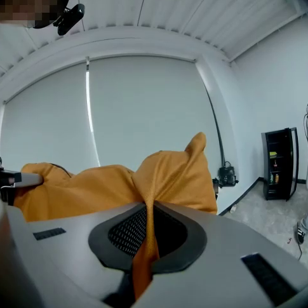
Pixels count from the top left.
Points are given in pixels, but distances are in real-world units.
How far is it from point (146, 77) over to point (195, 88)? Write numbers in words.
Seventy-six centimetres.

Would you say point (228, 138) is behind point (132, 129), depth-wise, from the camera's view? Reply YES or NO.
YES.

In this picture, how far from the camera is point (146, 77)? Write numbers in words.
Ninety-nine centimetres.

